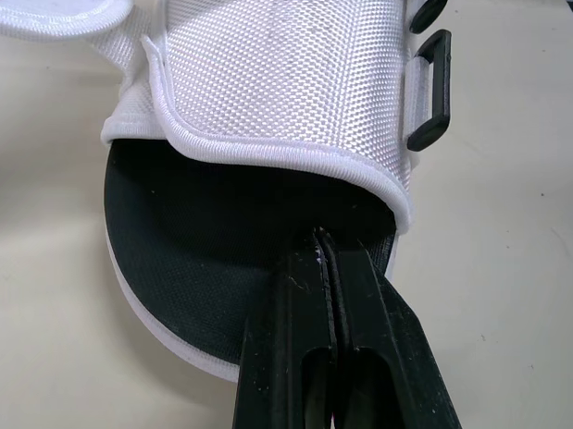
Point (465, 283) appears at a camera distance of 0.139 m.
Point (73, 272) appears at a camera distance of 0.134 m.
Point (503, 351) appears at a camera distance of 0.126 m.
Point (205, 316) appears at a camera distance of 0.092 m.
